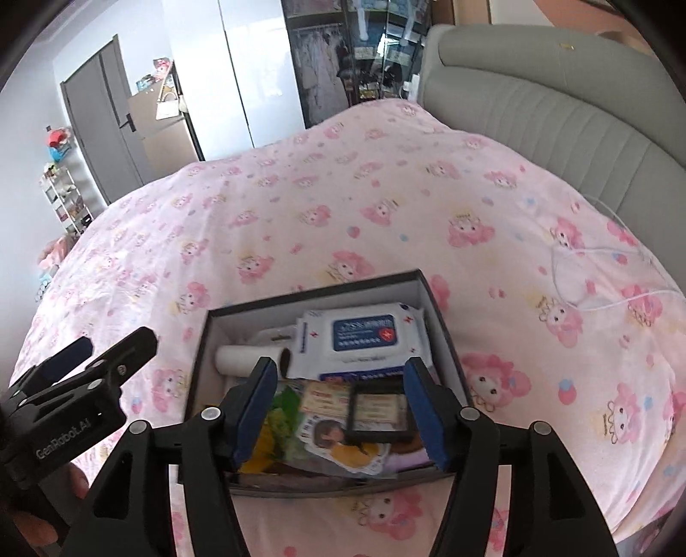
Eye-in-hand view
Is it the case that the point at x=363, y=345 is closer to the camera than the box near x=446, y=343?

no

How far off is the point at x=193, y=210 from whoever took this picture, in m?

approximately 0.714 m

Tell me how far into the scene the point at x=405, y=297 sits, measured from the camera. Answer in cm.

approximately 34.3 cm

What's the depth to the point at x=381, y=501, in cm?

approximately 23.0 cm

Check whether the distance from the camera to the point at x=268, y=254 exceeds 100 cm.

no

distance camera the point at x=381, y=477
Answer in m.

approximately 0.202 m

